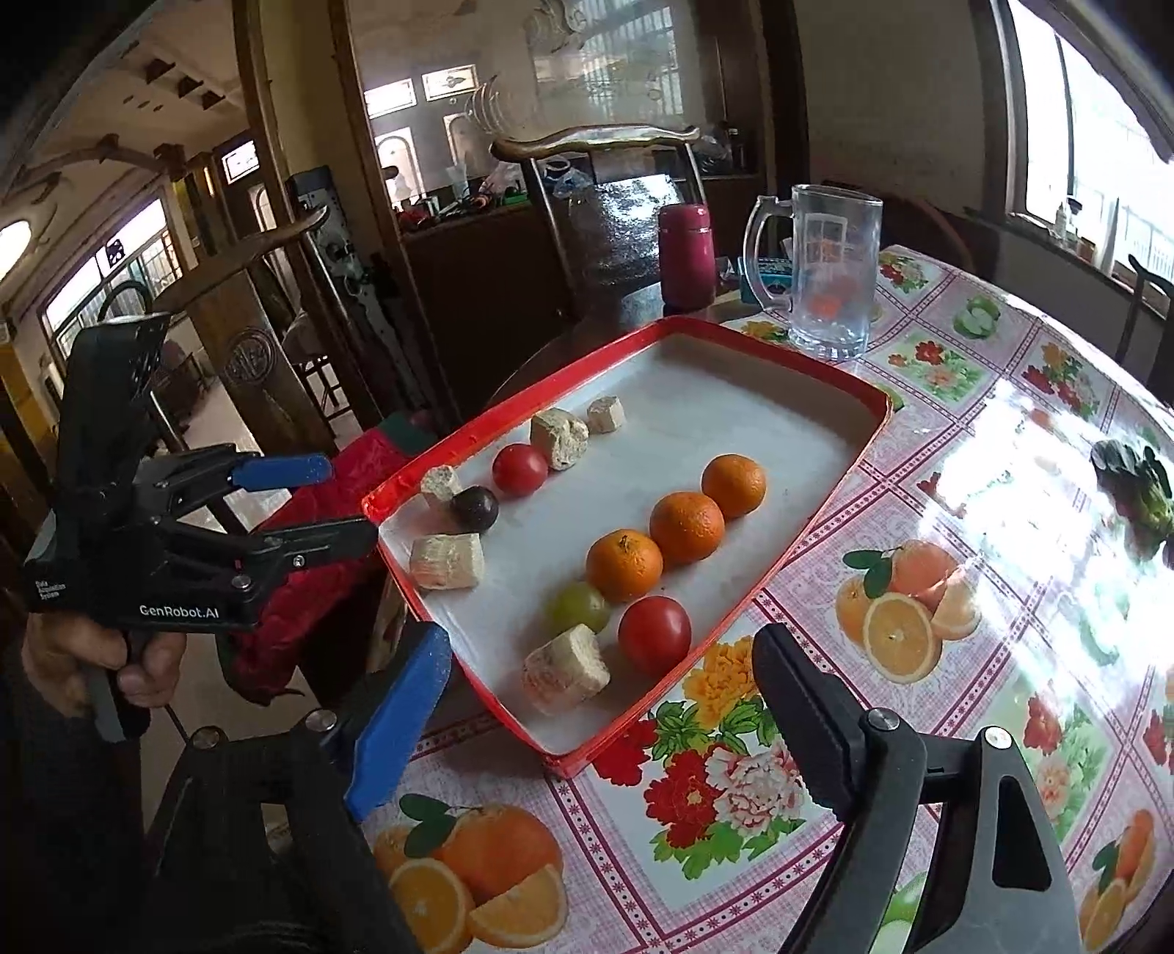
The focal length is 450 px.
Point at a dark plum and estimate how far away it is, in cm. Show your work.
Location: (475, 509)
Edge pixels: (464, 490), (487, 531)
Size in the image = sqrt((487 - 464)**2 + (531 - 490)**2) = 47 px
Actual size ~ 2.7 cm
Distance = focal length * actual size / size in the image = 450 * 2.7 / 47 = 25.9 cm
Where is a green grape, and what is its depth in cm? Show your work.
Location: (580, 605)
Edge pixels: (545, 608), (610, 606)
Size in the image = sqrt((610 - 545)**2 + (608 - 606)**2) = 65 px
Actual size ~ 2.9 cm
Distance = focal length * actual size / size in the image = 450 * 2.9 / 65 = 20.1 cm
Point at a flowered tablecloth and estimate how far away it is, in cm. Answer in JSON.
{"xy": [954, 587], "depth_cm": 18.5}
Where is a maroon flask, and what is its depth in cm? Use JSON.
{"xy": [686, 253], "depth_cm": 47.4}
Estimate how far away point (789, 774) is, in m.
0.145
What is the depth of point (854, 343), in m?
0.339
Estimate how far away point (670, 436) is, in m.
0.298
